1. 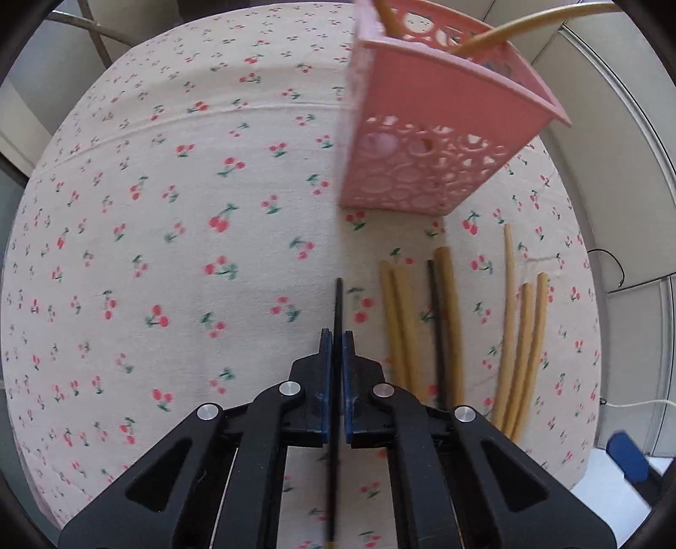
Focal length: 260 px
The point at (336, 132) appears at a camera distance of 15.4 centimeters.
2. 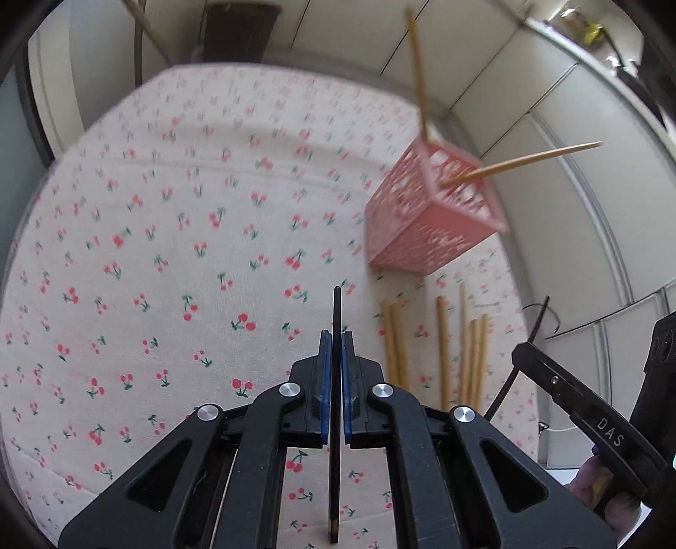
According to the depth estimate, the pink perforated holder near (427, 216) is 16.1 centimeters from the camera.
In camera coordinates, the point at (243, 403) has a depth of 15.1 centimeters.
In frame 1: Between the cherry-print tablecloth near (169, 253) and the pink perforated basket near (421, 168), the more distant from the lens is the cherry-print tablecloth.
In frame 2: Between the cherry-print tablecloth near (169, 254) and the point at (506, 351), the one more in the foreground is the cherry-print tablecloth near (169, 254).
